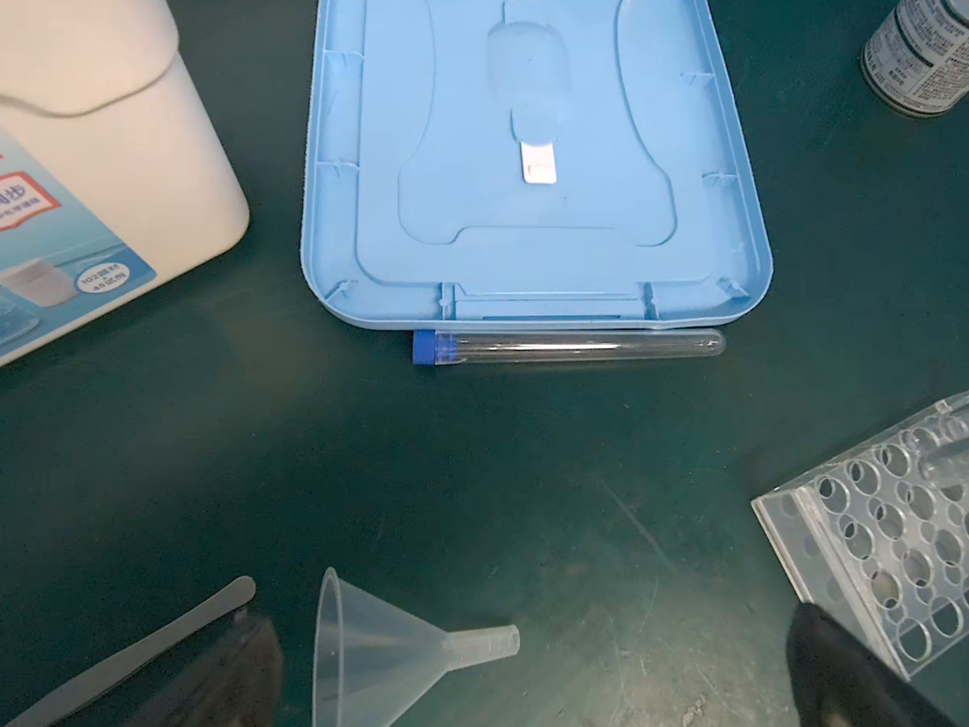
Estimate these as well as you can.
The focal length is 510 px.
What's the left-right, up-down, front-back correction to get the jaws on the funnel seen at x=384, y=649? (Unit: centimetres)
left: 5.5, down: 10.8, forward: 7.2
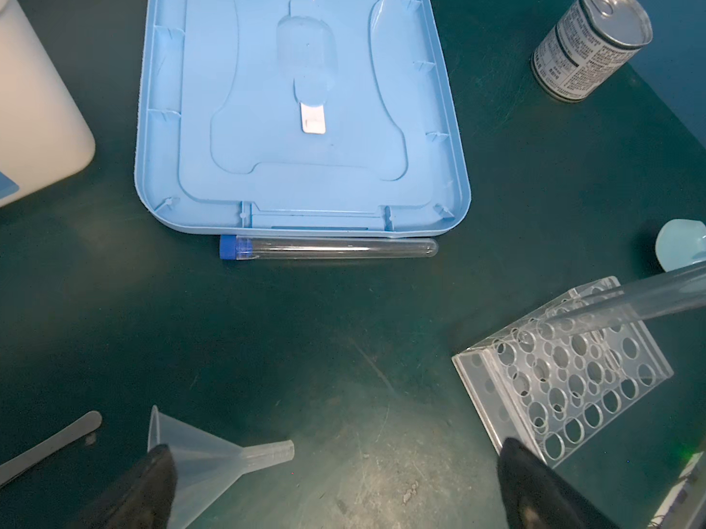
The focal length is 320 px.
What's the left-right, up-down, front-back correction to get the jaws on the blue lid seen at x=303, y=78? (Unit: centimetres)
left: 2.1, up: 10.3, forward: 24.9
